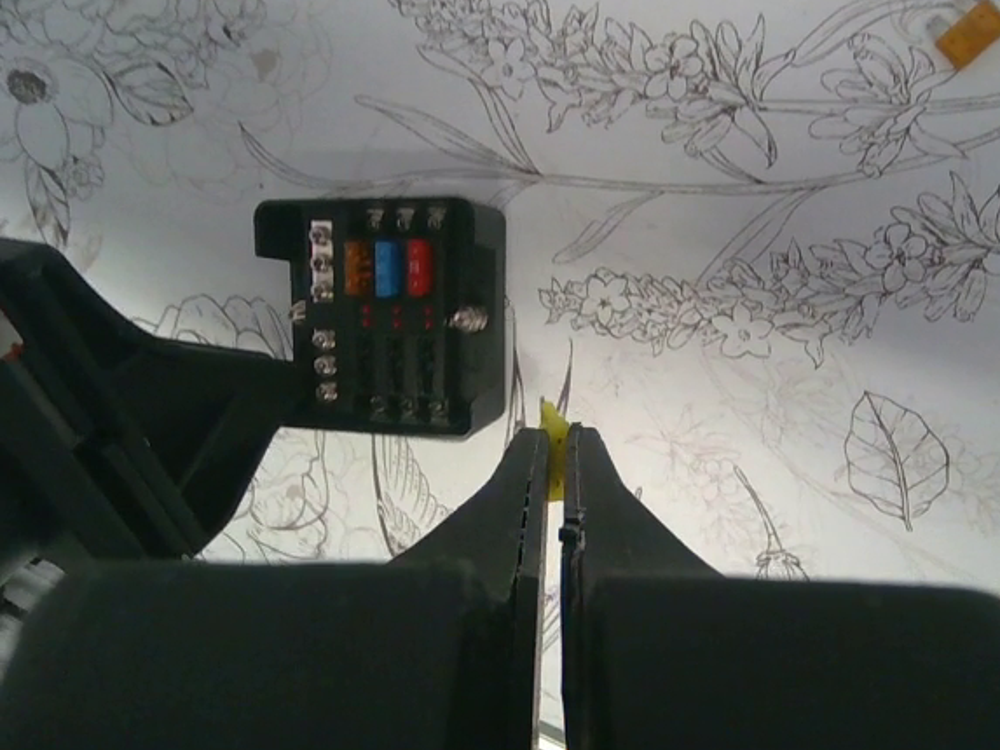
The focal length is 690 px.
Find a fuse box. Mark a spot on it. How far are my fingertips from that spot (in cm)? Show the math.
Where the fingertips would meet: at (537, 444), depth ≈ 14.9 cm
Fuse box: at (397, 279), depth ≈ 24.5 cm
Ahead = object depth − fingertip depth = 24.5 − 14.9 = 9.6 cm
Right of the fingertips ≈ -5.4 cm
Down from the fingertips ≈ -4.7 cm
Distance = √(ahead² + right² + down²) = √(9.6² + (-5.4)² + (-4.7)²) = 12.0 cm
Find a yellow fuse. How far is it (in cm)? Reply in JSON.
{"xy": [983, 25], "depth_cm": 21.3}
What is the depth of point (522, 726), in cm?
7.1
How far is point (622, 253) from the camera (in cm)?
25.3
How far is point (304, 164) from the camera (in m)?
0.282
